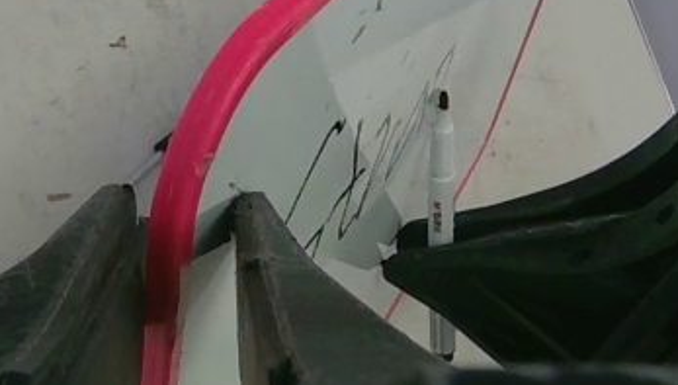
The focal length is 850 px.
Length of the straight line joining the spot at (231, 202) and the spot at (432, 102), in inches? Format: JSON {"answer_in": 6.4}
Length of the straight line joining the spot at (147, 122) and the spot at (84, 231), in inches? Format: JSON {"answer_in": 12.5}
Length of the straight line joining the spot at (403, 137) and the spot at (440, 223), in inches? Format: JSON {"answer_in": 3.2}
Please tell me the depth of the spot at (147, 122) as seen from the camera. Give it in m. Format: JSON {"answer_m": 0.420}
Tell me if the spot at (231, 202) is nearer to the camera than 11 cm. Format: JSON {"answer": false}
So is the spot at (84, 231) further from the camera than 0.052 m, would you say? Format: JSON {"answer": true}
